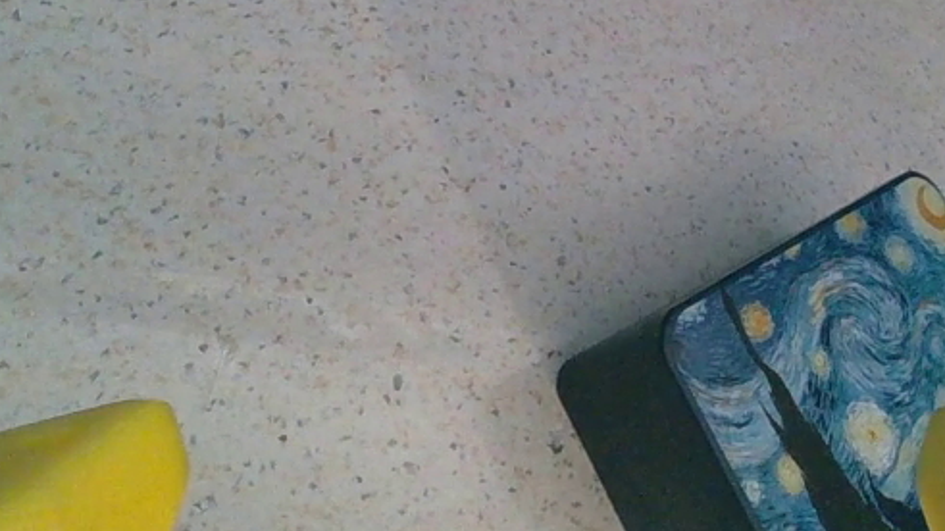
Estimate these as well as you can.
> Tell me if the starry-print dark-blue tin box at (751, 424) is further right than the fingers. Yes or no?
Yes
> How far should the end effector advance along its axis to be level with the starry-print dark-blue tin box in inches?
About 4.0 inches.
